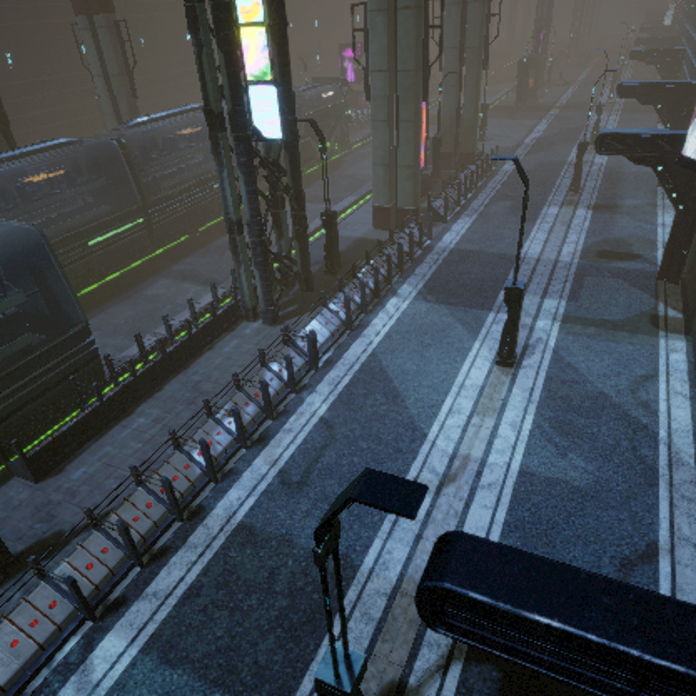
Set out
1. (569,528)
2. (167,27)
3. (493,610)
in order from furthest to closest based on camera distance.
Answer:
1. (167,27)
2. (569,528)
3. (493,610)

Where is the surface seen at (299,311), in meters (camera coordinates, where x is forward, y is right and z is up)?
(18.94, -1.72, 1.25)

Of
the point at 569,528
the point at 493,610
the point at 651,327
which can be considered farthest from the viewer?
the point at 651,327

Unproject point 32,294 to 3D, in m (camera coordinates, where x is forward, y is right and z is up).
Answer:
(13.41, -7.89, 1.30)

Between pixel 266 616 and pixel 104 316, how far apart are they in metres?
16.4

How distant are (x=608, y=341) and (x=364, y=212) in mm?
15106

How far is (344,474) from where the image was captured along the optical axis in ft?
39.5

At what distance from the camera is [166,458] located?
505 inches

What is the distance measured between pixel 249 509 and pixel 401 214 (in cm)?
1677

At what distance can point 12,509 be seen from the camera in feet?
38.3

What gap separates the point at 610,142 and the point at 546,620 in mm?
17938

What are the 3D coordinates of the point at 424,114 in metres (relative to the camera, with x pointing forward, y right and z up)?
(28.24, 3.96, 12.01)

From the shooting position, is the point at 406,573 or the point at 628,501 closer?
the point at 406,573

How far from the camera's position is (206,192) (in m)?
27.6

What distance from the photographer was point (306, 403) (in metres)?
14.4

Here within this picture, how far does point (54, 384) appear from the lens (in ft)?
44.9

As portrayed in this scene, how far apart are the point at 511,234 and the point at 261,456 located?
16559 mm

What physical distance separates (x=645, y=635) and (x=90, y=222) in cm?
2514

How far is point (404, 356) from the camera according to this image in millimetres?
16086

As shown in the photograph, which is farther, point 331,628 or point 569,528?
point 569,528

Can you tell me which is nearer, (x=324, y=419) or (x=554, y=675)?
(x=554, y=675)

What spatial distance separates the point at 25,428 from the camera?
43.5 ft

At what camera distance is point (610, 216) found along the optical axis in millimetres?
25313
